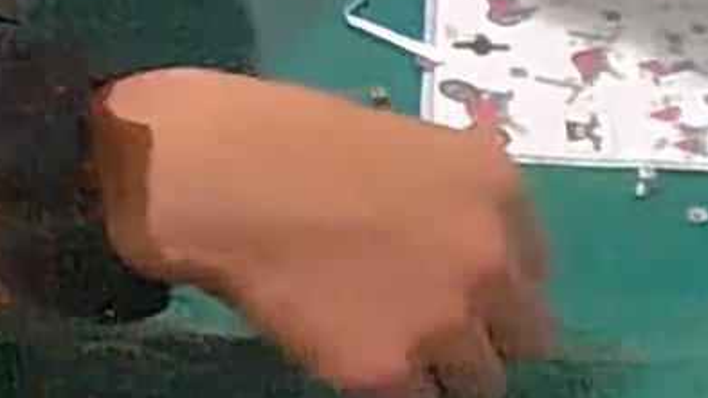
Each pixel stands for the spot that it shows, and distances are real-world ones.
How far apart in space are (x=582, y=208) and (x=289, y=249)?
0.18 m

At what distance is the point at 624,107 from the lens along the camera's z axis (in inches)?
20.15

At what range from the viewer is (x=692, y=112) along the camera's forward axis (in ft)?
1.67

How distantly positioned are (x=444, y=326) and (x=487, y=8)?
0.803 feet

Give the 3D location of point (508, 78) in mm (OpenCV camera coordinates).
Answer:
(61, -48, 523)

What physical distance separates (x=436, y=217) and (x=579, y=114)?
7.43 inches

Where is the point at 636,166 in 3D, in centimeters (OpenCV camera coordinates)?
(10.5, -1.2, 49.1)

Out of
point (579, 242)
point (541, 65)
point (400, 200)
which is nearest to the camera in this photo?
point (400, 200)

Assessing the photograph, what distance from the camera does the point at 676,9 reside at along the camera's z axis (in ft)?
1.80

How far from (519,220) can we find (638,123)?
17.2 cm

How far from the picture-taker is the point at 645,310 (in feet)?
1.45

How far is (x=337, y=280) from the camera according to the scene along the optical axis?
0.33 m

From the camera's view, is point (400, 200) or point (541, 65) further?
point (541, 65)

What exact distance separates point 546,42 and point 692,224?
4.17 inches

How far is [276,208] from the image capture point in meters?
0.33

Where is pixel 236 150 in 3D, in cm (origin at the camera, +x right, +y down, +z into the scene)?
(-2.9, -1.2, 33.0)

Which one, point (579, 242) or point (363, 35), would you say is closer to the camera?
point (579, 242)

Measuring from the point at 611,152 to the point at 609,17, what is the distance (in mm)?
76

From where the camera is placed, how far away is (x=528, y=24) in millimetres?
546

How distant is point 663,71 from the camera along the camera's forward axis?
0.53m

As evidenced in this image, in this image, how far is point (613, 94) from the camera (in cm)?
51.7

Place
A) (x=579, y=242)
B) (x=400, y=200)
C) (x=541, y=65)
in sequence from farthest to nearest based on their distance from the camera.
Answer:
(x=541, y=65)
(x=579, y=242)
(x=400, y=200)
